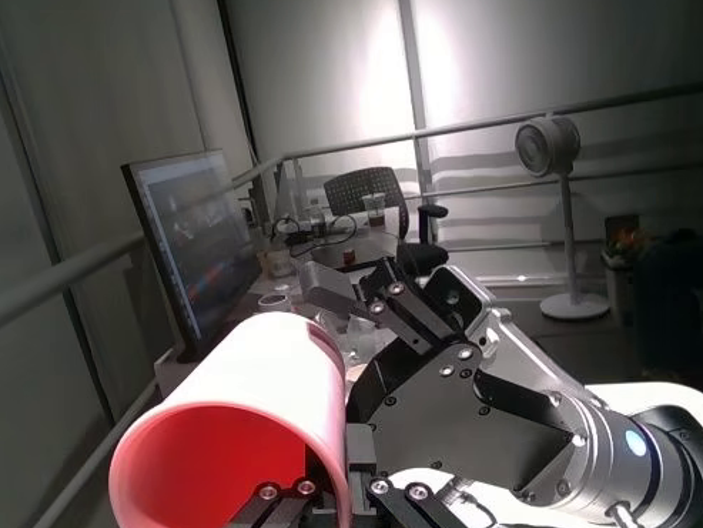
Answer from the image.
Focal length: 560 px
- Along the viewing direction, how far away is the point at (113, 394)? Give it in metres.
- approx. 1.44 m
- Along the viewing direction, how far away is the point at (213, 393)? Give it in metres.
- approx. 0.14 m
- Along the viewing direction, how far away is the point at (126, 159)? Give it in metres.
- approx. 1.73 m
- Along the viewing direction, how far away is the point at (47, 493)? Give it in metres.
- approx. 1.13 m
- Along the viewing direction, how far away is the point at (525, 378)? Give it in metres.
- approx. 0.34 m
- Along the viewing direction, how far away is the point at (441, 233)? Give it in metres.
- approx. 3.43 m
